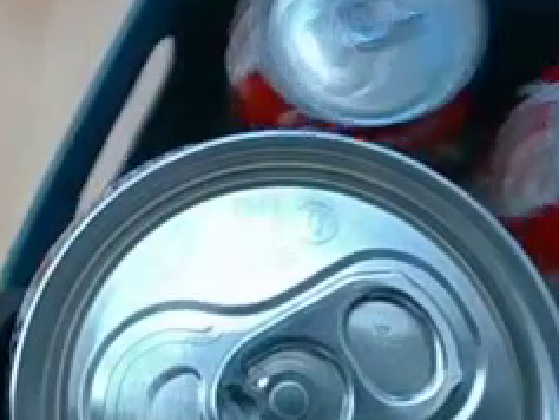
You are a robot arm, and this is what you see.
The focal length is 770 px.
point <260, 411> distance from viewpoint	8 cm
point <211, 404> depth from viewpoint	8 cm
depth to point <378, 194>	9 cm
point <260, 411> ↔ point <166, 373> distance	1 cm
point <501, 357> observed depth	9 cm
depth to point <246, 237>	9 cm
